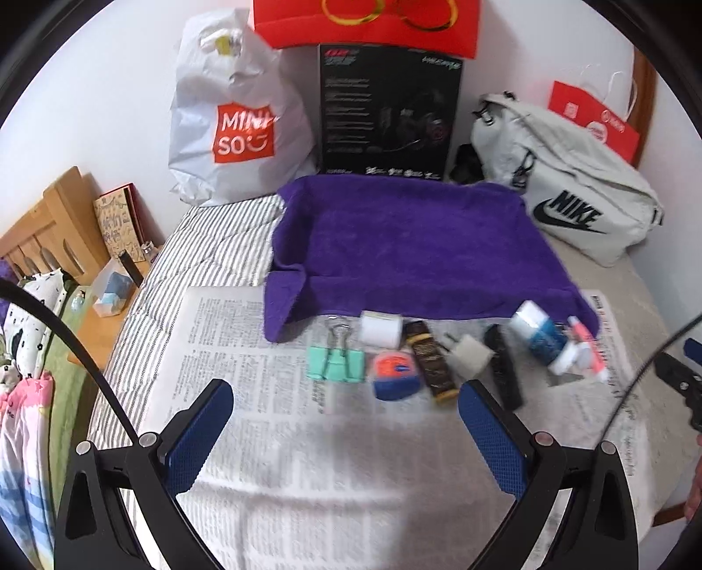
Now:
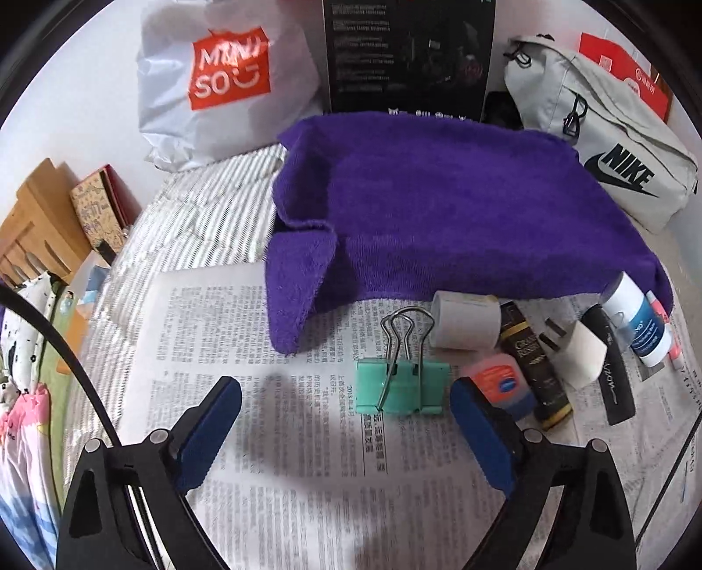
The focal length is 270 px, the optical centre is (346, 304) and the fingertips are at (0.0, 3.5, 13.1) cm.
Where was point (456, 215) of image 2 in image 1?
[399, 259]
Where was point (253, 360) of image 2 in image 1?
[252, 345]
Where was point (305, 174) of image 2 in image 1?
[294, 227]
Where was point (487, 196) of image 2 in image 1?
[428, 244]
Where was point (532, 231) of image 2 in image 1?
[459, 270]
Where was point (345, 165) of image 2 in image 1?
[324, 220]
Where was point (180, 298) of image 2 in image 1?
[206, 305]
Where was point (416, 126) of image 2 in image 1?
[383, 187]
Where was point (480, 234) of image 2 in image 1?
[412, 273]
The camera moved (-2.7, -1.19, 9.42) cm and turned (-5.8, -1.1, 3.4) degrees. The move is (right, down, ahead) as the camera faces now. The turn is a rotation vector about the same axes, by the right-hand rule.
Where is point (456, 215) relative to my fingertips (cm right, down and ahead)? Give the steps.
Match in image 1: (399, 259)
Lens distortion: too large to triangulate
Depth ≈ 18.5 cm
Right of the camera ≈ 8.4 cm
Down from the camera ≈ -6.7 cm
From the fingertips = (right, down, depth) - fingertips = (8.4, -6.7, 18.5) - (0.0, 3.5, 13.1) = (8.4, -10.2, 5.4) cm
Between the fingers? no
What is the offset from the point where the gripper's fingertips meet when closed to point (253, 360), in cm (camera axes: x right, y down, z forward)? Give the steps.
Match in image 1: (252, 345)
Lens distortion: small
Corrected for the turn = (252, 345) rotated by (5.8, 1.1, -3.4) degrees = (261, 322)
Shift in y = 322 - 360 = -38 px
Pixels from centre = 322 - 304 = 18 px
Depth = (focal length * move down - pixels from centre * move ahead) / shift = (270 * (-1.19) - 18 * 9.42) / (-38) = (-321.3 - 169.56) / (-38) = -490.86 / (-38) = 12.9 cm
Right of the camera ≈ -4.7 cm
Down from the camera ≈ 2.8 cm
From the fingertips = (right, down, depth) - fingertips = (-4.7, 2.8, 12.9) - (0.0, 3.5, 13.1) = (-4.7, -0.7, -0.2) cm
Between the fingers? maybe
